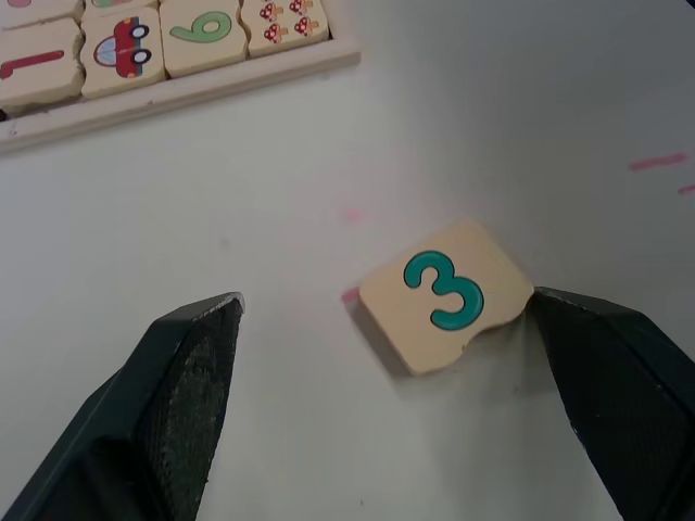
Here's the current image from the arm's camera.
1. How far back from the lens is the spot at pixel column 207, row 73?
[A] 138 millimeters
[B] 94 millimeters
A
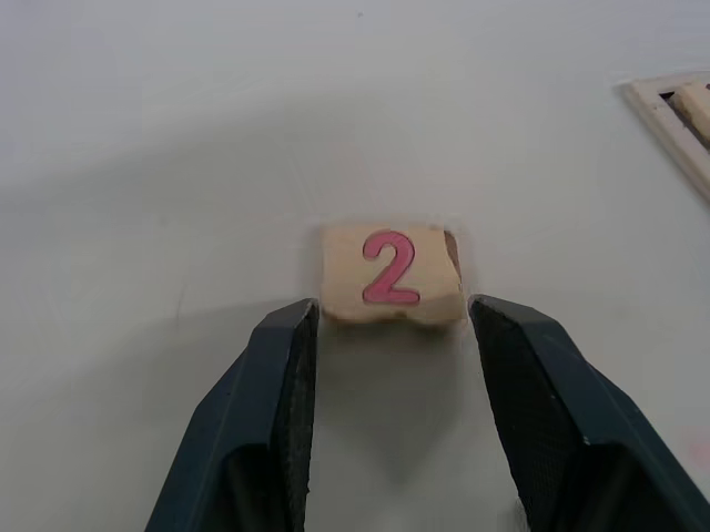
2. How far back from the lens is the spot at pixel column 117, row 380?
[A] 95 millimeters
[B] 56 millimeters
A
